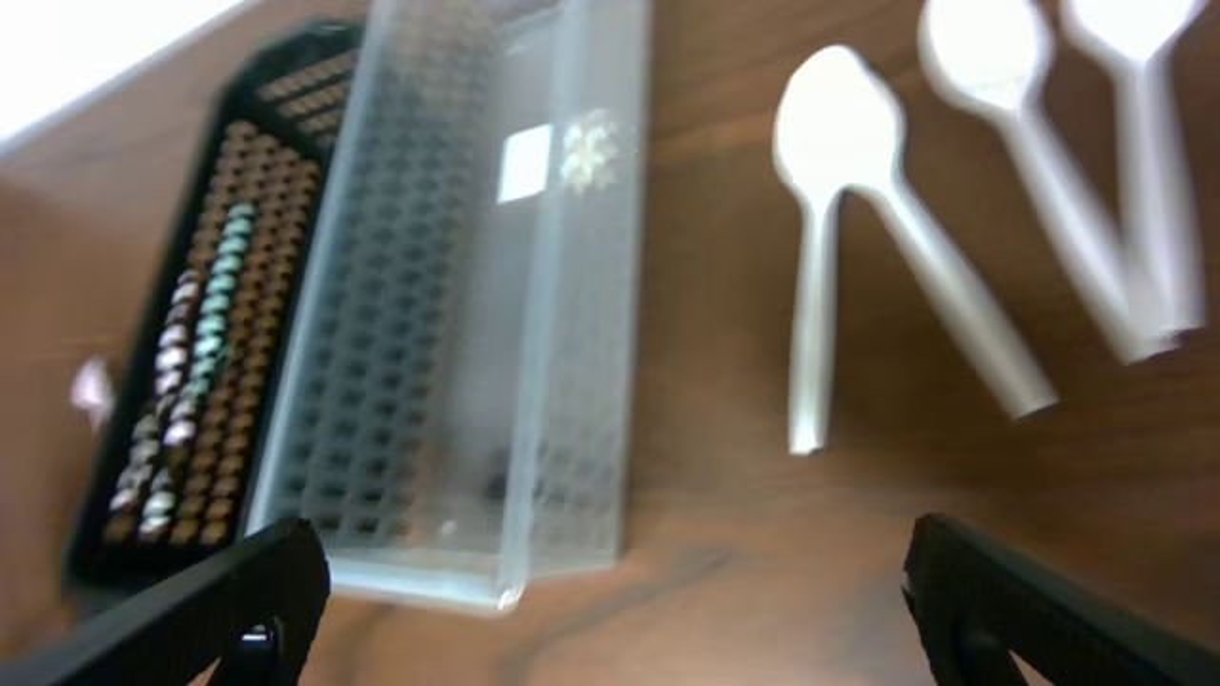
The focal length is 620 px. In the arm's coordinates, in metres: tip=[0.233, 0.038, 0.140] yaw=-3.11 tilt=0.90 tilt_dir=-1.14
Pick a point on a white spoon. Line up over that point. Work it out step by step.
White spoon: pixel (1137, 39)
Where the gripper would land: (792, 580)
Gap right in the picture: about 0.144 m
Gap up in the picture: about 0.185 m
Picture right, in the arm's axes = (cos(yaw), sin(yaw)) = (cos(-3.11), sin(-3.11)) = (-1.000, -0.032)
Picture up, in the arm's axes = (-sin(yaw), cos(yaw)) = (0.032, -1.000)
Move = gap right * picture right + gap up * picture up = 0.144 * (-1.000, -0.032) + 0.185 * (0.032, -1.000) = (-0.138, -0.190) m
New position = tip + move = (0.233, 0.038) + (-0.138, -0.190) = (0.095, -0.152) m
Distance to move = sqrt((-0.138)^2 + (-0.190)^2) = 0.235 m
Lined up before moving (within 0.02 m)? 0.235 >= 0.02, so no
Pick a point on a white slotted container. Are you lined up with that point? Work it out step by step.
White slotted container: pixel (447, 444)
Where the gripper would land: (792, 580)
Gap right in the picture: about -0.161 m
Gap up in the picture: about 0.062 m
Picture right, in the arm's axes = (cos(yaw), sin(yaw)) = (cos(-3.11), sin(-3.11)) = (-1.000, -0.032)
Picture up, in the arm's axes = (-sin(yaw), cos(yaw)) = (0.032, -1.000)
Move = gap right * picture right + gap up * picture up = -0.161 * (-1.000, -0.032) + 0.062 * (0.032, -1.000) = (0.163, -0.057) m
New position = tip + move = (0.233, 0.038) + (0.163, -0.057) = (0.396, -0.019) m
Distance to move = sqrt(0.163^2 + (-0.057)^2) = 0.173 m
Lined up (within 0.02 m)? 0.173 >= 0.02, so no
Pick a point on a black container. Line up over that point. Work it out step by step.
Black container: pixel (286, 94)
Where the gripper would land: (792, 580)
Gap right in the picture: about -0.251 m
Gap up in the picture: about 0.264 m
Picture right, in the arm's axes = (cos(yaw), sin(yaw)) = (cos(-3.11), sin(-3.11)) = (-1.000, -0.032)
Picture up, in the arm's axes = (-sin(yaw), cos(yaw)) = (0.032, -1.000)
Move = gap right * picture right + gap up * picture up = -0.251 * (-1.000, -0.032) + 0.264 * (0.032, -1.000) = (0.259, -0.256) m
New position = tip + move = (0.233, 0.038) + (0.259, -0.256) = (0.492, -0.218) m
Distance to move = sqrt(0.259^2 + (-0.256)^2) = 0.364 m
Lined up before moving (within 0.02 m)? 0.364 >= 0.02, so no
